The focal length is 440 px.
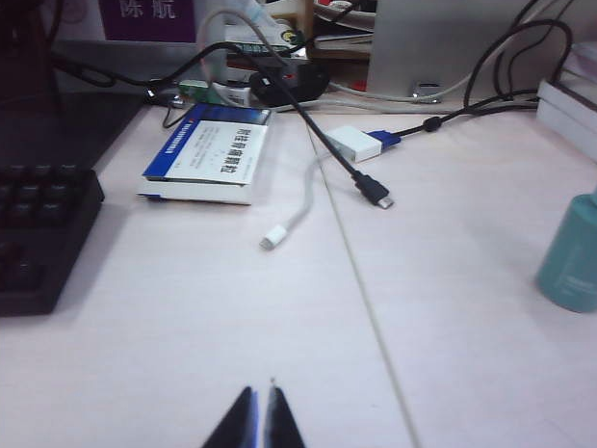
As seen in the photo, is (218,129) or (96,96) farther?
(96,96)

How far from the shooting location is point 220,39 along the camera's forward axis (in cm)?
58.8

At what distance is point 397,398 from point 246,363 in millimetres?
88

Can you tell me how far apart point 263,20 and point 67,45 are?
277mm

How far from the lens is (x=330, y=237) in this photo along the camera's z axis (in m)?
0.37

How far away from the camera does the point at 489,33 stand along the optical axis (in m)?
0.60

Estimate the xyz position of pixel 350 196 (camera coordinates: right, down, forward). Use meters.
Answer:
(0.051, -0.027, 0.423)

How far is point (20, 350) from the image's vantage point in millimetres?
263

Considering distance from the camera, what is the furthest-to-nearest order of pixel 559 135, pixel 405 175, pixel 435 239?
1. pixel 559 135
2. pixel 405 175
3. pixel 435 239

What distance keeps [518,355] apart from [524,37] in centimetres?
49.5

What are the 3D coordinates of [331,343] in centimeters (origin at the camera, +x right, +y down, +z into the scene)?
(2.1, 7.5, 27.3)

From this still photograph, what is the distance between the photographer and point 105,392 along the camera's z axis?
0.24 meters

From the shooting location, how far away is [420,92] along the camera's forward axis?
0.64 meters

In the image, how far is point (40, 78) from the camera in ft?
1.69

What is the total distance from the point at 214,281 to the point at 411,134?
34.9 centimetres

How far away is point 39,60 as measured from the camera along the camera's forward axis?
50.3cm

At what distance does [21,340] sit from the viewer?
0.27 metres

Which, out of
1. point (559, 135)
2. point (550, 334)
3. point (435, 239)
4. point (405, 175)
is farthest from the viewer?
point (559, 135)

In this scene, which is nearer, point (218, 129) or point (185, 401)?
point (185, 401)

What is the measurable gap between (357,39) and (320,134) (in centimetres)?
29.1

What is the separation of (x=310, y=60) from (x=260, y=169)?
0.29 meters

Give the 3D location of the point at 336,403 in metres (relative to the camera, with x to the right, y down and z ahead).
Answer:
(0.021, 0.099, 0.240)

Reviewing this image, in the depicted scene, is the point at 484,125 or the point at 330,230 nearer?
the point at 330,230
